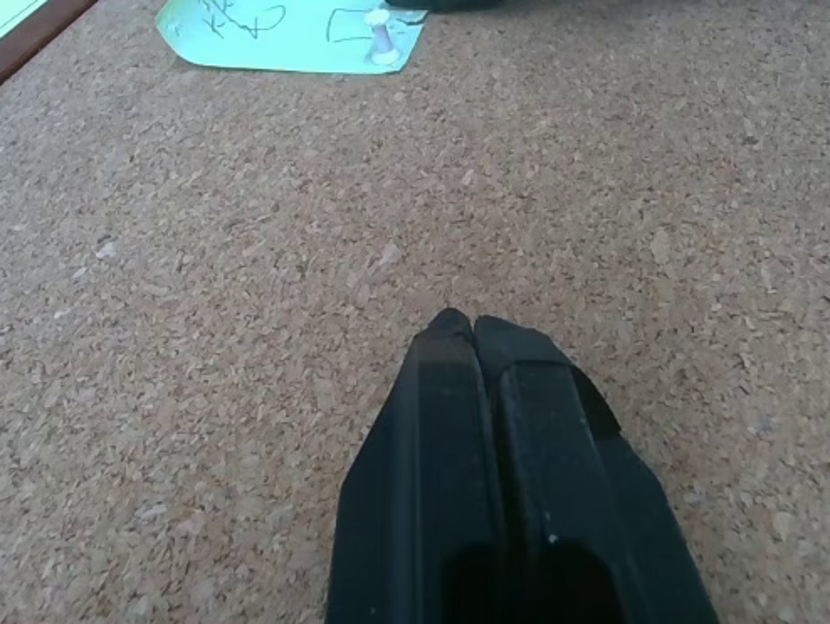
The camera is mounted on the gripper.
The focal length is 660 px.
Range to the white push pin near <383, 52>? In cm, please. 17.2 cm
